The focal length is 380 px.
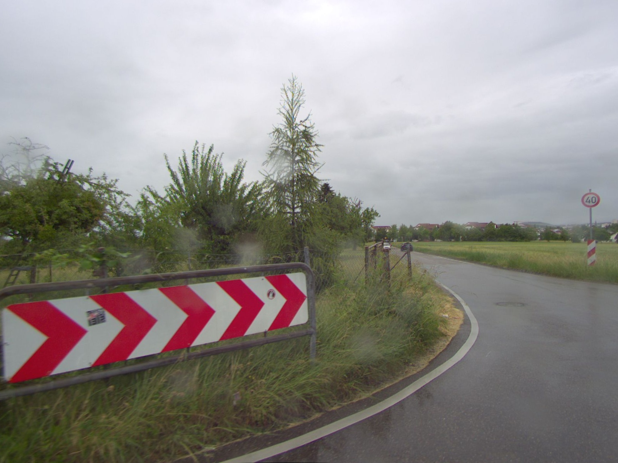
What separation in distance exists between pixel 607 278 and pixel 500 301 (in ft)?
23.2

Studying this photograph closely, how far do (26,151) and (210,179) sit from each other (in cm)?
2302

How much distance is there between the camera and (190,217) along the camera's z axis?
18.6 m

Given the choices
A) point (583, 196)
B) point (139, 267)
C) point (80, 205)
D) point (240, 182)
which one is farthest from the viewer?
point (240, 182)

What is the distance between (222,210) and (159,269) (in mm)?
16095

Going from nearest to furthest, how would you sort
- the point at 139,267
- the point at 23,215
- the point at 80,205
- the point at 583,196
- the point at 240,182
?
the point at 139,267
the point at 23,215
the point at 80,205
the point at 583,196
the point at 240,182

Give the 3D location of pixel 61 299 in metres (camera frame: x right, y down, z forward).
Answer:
(-7.24, 1.92, 10.76)

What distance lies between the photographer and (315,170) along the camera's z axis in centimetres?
1110

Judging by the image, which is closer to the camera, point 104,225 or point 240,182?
point 104,225

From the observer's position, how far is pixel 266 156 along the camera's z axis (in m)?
11.2

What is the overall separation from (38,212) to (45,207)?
223mm

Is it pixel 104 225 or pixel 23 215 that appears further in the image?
pixel 104 225

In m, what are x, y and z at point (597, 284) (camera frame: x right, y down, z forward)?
(9.26, 1.63, 12.75)

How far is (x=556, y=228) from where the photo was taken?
16.3 meters

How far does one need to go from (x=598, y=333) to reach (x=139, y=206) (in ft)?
59.4

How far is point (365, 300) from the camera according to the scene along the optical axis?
17.4 ft

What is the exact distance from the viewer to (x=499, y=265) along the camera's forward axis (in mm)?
21600

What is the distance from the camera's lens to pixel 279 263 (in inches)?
420

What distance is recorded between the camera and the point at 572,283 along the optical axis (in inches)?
629

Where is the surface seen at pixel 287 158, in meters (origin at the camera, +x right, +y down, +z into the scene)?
(-0.63, -2.02, 11.00)

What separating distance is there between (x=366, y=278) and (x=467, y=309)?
4.26m

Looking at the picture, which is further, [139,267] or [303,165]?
[303,165]

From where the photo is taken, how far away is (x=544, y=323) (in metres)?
7.08
